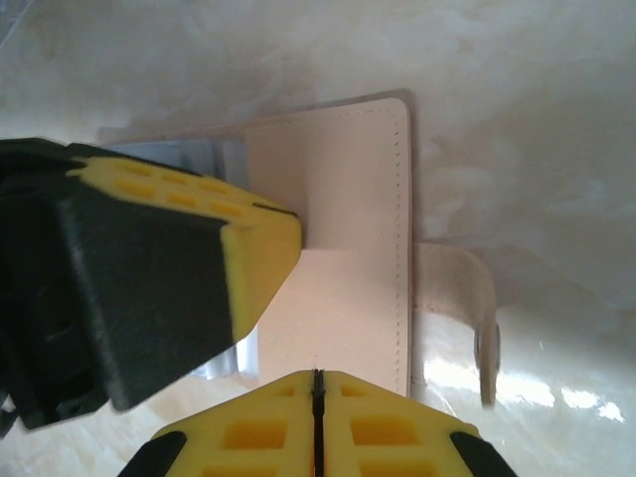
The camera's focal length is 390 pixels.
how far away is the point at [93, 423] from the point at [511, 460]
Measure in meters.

0.242

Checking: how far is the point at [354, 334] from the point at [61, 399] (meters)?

0.086

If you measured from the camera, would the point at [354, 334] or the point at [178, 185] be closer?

point at [178, 185]

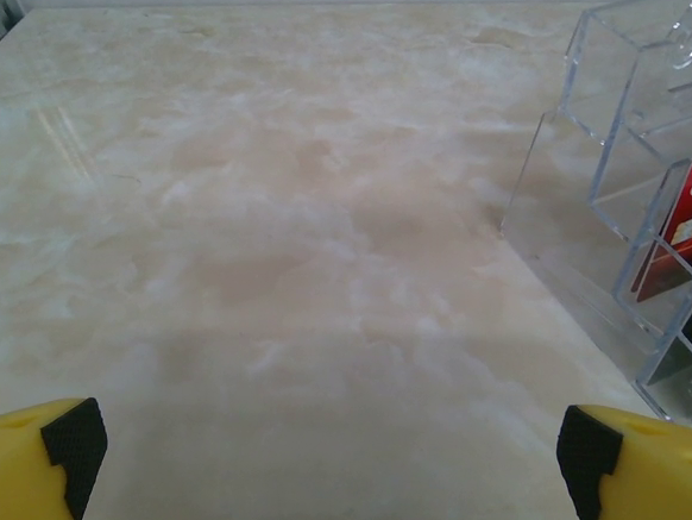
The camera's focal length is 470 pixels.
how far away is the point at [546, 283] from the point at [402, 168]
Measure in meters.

0.091

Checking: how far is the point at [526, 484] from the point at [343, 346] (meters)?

0.075

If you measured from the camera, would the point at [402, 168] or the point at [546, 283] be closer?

point at [546, 283]

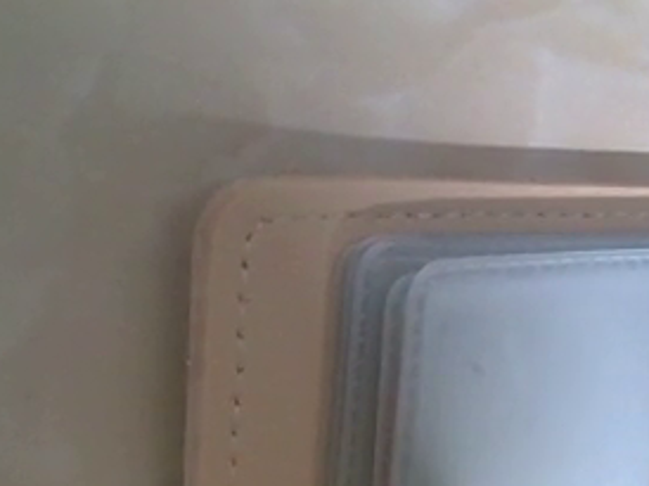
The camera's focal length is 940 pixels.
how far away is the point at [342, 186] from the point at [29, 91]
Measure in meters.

0.027

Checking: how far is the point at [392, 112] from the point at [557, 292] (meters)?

0.023

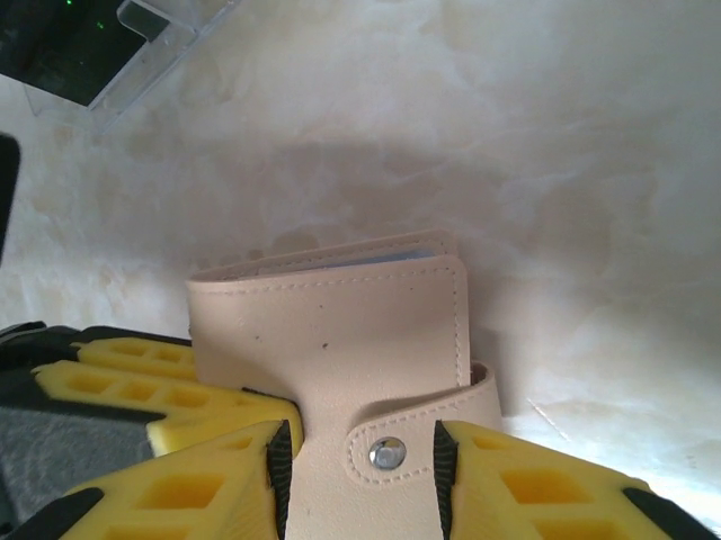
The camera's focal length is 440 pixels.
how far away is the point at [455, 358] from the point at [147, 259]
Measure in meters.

0.186

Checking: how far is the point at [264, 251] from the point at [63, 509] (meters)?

0.134

